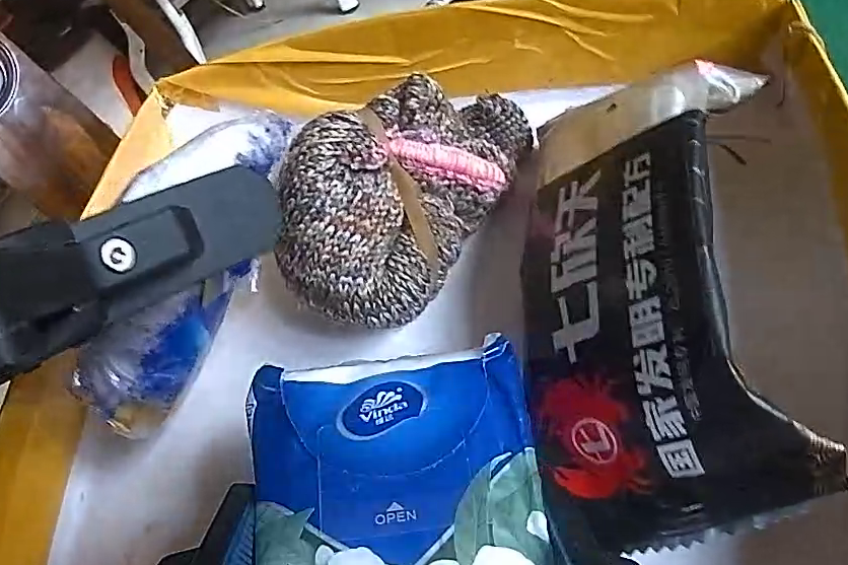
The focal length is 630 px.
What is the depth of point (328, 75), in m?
0.203
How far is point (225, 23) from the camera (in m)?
2.139
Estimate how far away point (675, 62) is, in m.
0.164
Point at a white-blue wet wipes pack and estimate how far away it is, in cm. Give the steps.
Location: (402, 549)
Edges: (255, 559), (545, 522)
Size in the image = √((545 - 255)² + (559 - 522)²) = 292 px
Physical size ≈ 5.0 cm
Distance from the camera = focal length · physical size / size in the image = 630 · 5.0 / 292 = 10.8 cm
